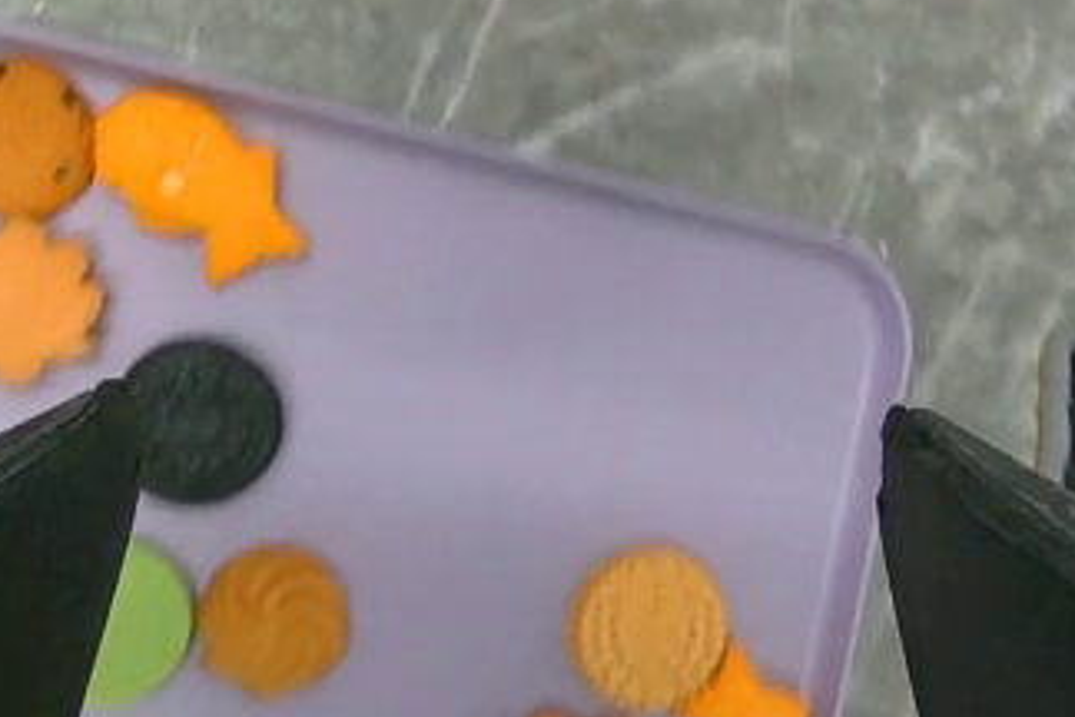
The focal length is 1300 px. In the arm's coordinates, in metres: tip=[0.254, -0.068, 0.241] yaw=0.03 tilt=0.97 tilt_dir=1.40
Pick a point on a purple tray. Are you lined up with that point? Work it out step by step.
Purple tray: at (542, 366)
Spot straight below the gripper: (310, 382)
Offset right in the picture ≈ 0.067 m
Offset up in the picture ≈ 0.005 m
Picture right, in the arm's axes = (cos(yaw), sin(yaw)) = (cos(0.03), sin(0.03)) = (1.000, 0.030)
Picture up, in the arm's axes = (-sin(yaw), cos(yaw)) = (-0.030, 1.000)
Move = offset right * picture right + offset up * picture up = 0.067 * (1.000, 0.030) + 0.005 * (-0.030, 1.000) = (0.067, 0.007) m
New position = tip + move = (0.254, -0.068) + (0.067, 0.007) = (0.321, -0.061) m
Length of the move = sqrt(0.067^2 + 0.007^2) = 0.067 m
Lined up (within 0.02 m)? 0.067 >= 0.02, so no
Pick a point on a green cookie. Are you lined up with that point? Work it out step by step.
Green cookie: at (150, 605)
Spot straight below the gripper: (310, 382)
Offset right in the picture ≈ -0.042 m
Offset up in the picture ≈ -0.060 m
Picture right, in the arm's axes = (cos(yaw), sin(yaw)) = (cos(0.03), sin(0.03)) = (1.000, 0.030)
Picture up, in the arm's axes = (-sin(yaw), cos(yaw)) = (-0.030, 1.000)
Move = offset right * picture right + offset up * picture up = -0.042 * (1.000, 0.030) + (-0.060) * (-0.030, 1.000) = (-0.040, -0.061) m
New position = tip + move = (0.254, -0.068) + (-0.040, -0.061) = (0.214, -0.129) m
Length of the move = sqrt((-0.040)^2 + (-0.061)^2) = 0.073 m
Lined up (within 0.02 m)? 0.073 >= 0.02, so no
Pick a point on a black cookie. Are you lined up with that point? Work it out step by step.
Black cookie: at (210, 406)
Spot straight below the gripper: (310, 382)
Offset right in the picture ≈ -0.028 m
Offset up in the picture ≈ -0.006 m
Picture right, in the arm's axes = (cos(yaw), sin(yaw)) = (cos(0.03), sin(0.03)) = (1.000, 0.030)
Picture up, in the arm's axes = (-sin(yaw), cos(yaw)) = (-0.030, 1.000)
Move = offset right * picture right + offset up * picture up = -0.028 * (1.000, 0.030) + (-0.006) * (-0.030, 1.000) = (-0.028, -0.007) m
New position = tip + move = (0.254, -0.068) + (-0.028, -0.007) = (0.226, -0.075) m
Length of the move = sqrt((-0.028)^2 + (-0.007)^2) = 0.029 m
Lined up (within 0.02 m)? 0.029 >= 0.02, so no
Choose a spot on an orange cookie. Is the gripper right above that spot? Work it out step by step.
Orange cookie: at (11, 124)
Spot straight below the gripper: (310, 382)
Offset right in the picture ≈ -0.081 m
Offset up in the picture ≈ 0.067 m
Picture right, in the arm's axes = (cos(yaw), sin(yaw)) = (cos(0.03), sin(0.03)) = (1.000, 0.030)
Picture up, in the arm's axes = (-sin(yaw), cos(yaw)) = (-0.030, 1.000)
Move = offset right * picture right + offset up * picture up = -0.081 * (1.000, 0.030) + 0.067 * (-0.030, 1.000) = (-0.083, 0.065) m
New position = tip + move = (0.254, -0.068) + (-0.083, 0.065) = (0.171, -0.003) m
Length of the move = sqrt((-0.083)^2 + 0.065^2) = 0.105 m
Lined up (within 0.02 m)? 0.105 >= 0.02, so no
